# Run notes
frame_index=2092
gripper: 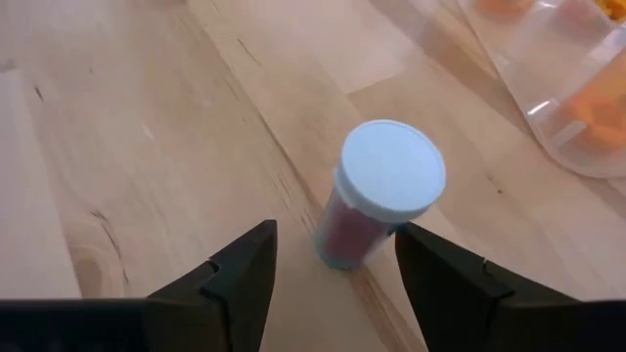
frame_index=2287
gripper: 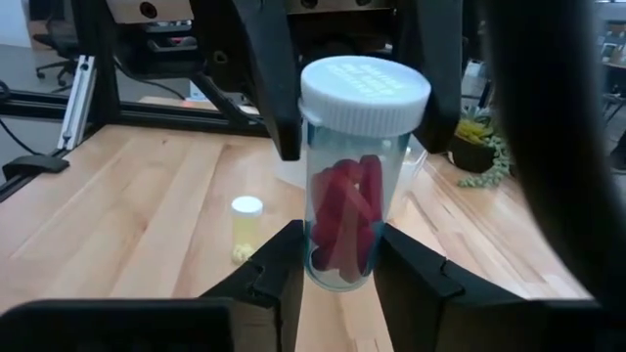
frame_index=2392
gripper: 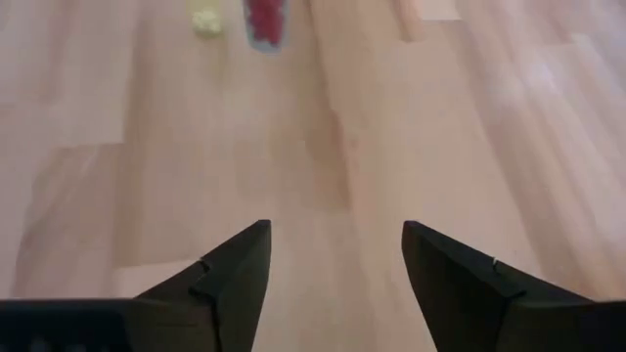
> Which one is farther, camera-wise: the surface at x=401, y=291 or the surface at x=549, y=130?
The surface at x=549, y=130
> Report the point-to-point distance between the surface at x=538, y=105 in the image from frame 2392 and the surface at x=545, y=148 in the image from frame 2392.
~4.0 cm
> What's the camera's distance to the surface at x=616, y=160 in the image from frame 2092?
~16.5 cm
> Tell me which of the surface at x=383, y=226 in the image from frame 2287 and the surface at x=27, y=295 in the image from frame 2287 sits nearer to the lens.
The surface at x=383, y=226 in the image from frame 2287
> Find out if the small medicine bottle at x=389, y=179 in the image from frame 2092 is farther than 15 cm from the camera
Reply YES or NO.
NO
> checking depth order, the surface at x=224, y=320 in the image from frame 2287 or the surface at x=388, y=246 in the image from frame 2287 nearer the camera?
The surface at x=224, y=320 in the image from frame 2287
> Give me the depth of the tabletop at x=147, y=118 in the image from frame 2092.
~15.3 cm
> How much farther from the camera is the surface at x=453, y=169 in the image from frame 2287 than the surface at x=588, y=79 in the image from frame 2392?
30.9 cm
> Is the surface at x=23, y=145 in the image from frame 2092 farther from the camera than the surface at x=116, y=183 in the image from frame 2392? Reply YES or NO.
NO
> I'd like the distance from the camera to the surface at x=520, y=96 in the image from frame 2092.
~18.7 cm
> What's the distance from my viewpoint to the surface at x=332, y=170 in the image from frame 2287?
~7.7 cm
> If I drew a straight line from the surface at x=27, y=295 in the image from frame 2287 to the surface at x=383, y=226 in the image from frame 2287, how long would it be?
~28.4 cm
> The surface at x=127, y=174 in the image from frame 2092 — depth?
~13.8 cm
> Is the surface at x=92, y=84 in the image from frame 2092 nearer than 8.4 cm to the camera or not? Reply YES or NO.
NO
